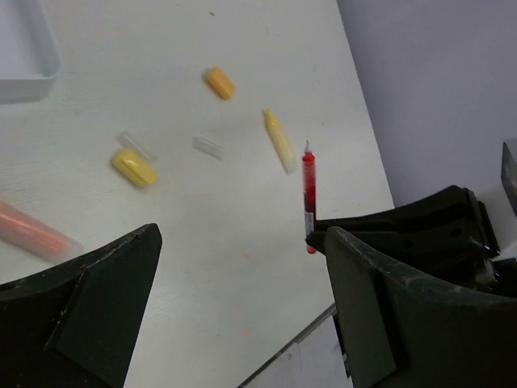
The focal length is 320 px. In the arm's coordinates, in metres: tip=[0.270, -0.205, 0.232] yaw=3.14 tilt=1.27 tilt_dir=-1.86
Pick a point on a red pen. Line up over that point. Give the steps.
Red pen: at (309, 159)
Going straight down, the gripper lands at: (98, 258)
Error right in the image ≈ 0.071 m
Error up in the image ≈ 0.059 m
Image right, in the arm's axes = (cos(yaw), sin(yaw)) = (cos(3.14), sin(3.14)) = (-1.000, 0.002)
Image up, in the arm's axes = (-sin(yaw), cos(yaw)) = (-0.002, -1.000)
Move = error right · image right + error up · image up = 0.071 · (-1.000, 0.002) + 0.059 · (-0.002, -1.000) = (-0.071, -0.059) m
New position = tip + move = (0.270, -0.205) + (-0.071, -0.059) = (0.199, -0.264) m
Length of the move = √((-0.071)² + (-0.059)²) = 0.092 m
Lined up before the move (within 0.02 m)? 0.092 ≥ 0.02, so no
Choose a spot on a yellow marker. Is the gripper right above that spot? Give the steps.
Yellow marker: at (275, 129)
Going straight down, the gripper lands at: (98, 258)
Error right in the image ≈ 0.224 m
Error up in the image ≈ 0.203 m
Image right, in the arm's axes = (cos(yaw), sin(yaw)) = (cos(3.14), sin(3.14)) = (-1.000, 0.002)
Image up, in the arm's axes = (-sin(yaw), cos(yaw)) = (-0.002, -1.000)
Move = error right · image right + error up · image up = 0.224 · (-1.000, 0.002) + 0.203 · (-0.002, -1.000) = (-0.224, -0.203) m
New position = tip + move = (0.270, -0.205) + (-0.224, -0.203) = (0.046, -0.408) m
Length of the move = √((-0.224)² + (-0.203)²) = 0.302 m
Lined up (within 0.02 m)? 0.302 ≥ 0.02, so no
